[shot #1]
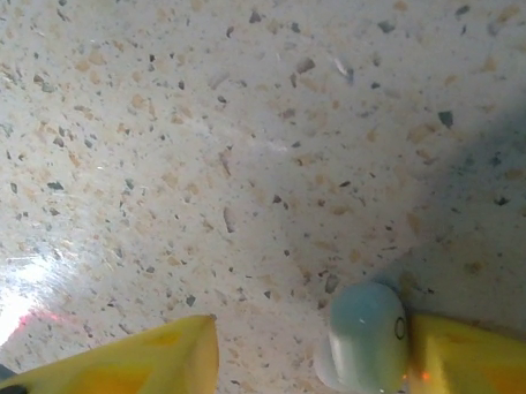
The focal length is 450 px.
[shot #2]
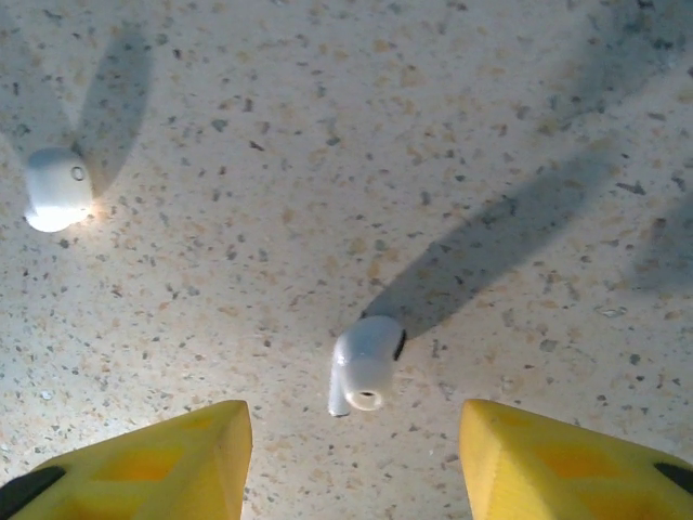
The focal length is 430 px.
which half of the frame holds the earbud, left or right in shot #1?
Right
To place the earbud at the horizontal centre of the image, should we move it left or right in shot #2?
Right
